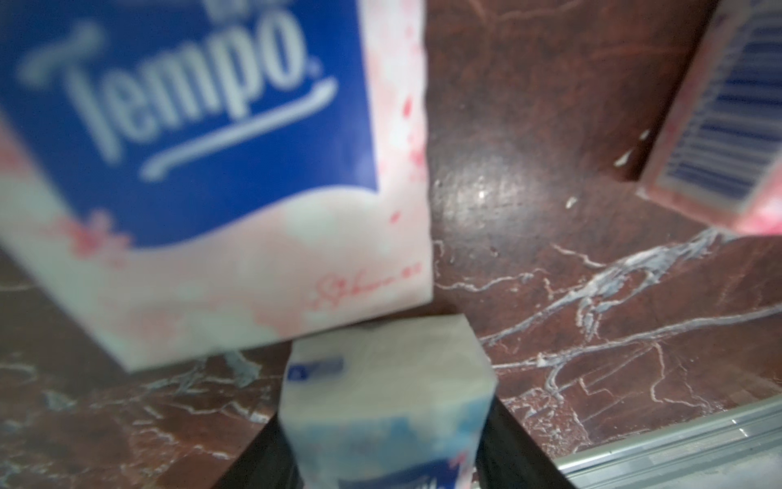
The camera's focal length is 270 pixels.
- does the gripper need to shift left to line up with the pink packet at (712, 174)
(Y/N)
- N
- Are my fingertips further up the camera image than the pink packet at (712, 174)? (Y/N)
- N
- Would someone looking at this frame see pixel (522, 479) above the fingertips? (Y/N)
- N
